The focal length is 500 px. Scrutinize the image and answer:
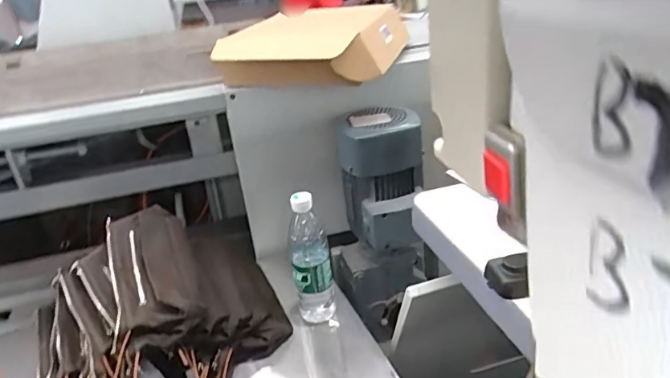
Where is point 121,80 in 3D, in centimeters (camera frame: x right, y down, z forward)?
(-40.4, -20.6, 95.5)

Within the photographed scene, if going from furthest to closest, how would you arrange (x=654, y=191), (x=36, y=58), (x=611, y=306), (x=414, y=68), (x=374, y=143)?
(x=36, y=58) > (x=414, y=68) > (x=374, y=143) > (x=611, y=306) > (x=654, y=191)

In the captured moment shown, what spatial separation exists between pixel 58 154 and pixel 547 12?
100.4cm

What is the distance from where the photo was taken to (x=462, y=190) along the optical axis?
698mm

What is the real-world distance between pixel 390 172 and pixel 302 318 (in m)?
0.301

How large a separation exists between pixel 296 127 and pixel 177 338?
0.425 m

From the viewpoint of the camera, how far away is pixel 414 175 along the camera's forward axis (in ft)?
2.966

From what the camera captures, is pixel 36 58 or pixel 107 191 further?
pixel 36 58

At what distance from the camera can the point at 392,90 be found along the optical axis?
866 mm

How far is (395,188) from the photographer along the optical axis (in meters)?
0.905

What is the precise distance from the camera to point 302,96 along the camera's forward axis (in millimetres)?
876

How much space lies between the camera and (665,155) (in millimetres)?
83

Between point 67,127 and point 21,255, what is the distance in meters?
0.774

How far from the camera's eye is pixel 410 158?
88.1cm

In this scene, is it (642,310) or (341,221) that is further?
(341,221)

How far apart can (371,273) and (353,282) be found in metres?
0.038

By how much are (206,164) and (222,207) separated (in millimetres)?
589

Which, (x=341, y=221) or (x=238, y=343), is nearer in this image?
(x=238, y=343)

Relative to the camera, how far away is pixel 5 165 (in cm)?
91.7

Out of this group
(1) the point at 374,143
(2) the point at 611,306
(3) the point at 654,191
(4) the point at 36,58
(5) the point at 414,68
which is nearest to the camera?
(3) the point at 654,191

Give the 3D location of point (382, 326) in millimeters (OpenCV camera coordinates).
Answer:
(98, 283, 1038)

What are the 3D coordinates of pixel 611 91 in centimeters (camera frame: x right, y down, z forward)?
(4.9, -1.7, 8.9)

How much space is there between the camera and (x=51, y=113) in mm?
924
